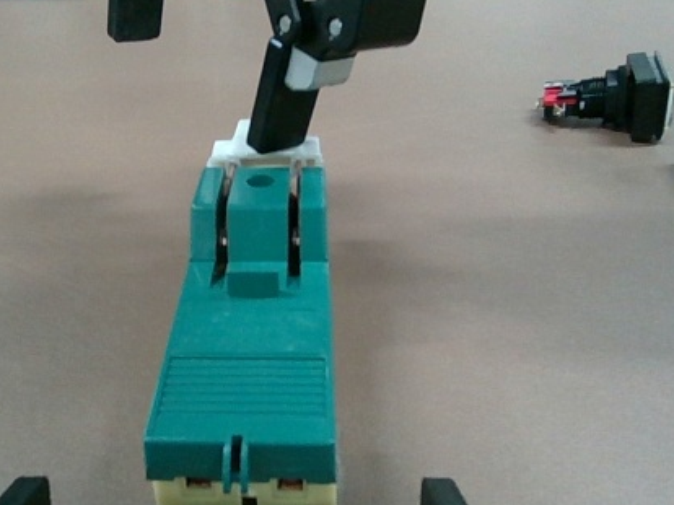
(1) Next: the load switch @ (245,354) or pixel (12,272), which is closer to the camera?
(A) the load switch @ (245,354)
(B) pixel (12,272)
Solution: (A) the load switch @ (245,354)
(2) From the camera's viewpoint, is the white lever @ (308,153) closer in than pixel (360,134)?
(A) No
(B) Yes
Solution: (B) Yes
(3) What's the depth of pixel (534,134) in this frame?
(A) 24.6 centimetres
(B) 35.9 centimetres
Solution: (B) 35.9 centimetres
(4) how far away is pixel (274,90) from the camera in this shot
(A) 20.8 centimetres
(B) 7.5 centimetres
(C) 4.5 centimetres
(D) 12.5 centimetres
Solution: (A) 20.8 centimetres
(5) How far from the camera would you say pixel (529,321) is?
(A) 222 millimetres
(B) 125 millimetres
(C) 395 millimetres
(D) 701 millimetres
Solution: (A) 222 millimetres
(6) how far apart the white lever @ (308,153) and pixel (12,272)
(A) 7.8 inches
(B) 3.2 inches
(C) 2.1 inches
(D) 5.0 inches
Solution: (D) 5.0 inches
